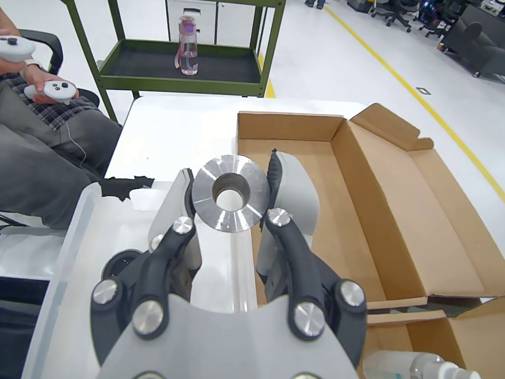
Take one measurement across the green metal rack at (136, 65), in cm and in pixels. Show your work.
Real span ~ 66.2 cm
Edges: (80, 41), (283, 9)
Span in pixels = sqrt((283 - 80)**2 + (41 - 9)**2) = 206 px
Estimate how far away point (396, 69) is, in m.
2.09
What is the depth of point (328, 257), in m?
0.32
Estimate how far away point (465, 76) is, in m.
2.25
